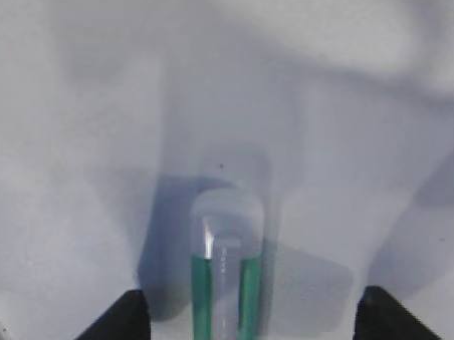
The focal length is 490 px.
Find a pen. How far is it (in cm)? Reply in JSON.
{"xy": [226, 214], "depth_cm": 10.1}
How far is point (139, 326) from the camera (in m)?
0.106
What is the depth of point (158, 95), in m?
0.097
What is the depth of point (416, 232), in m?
0.114
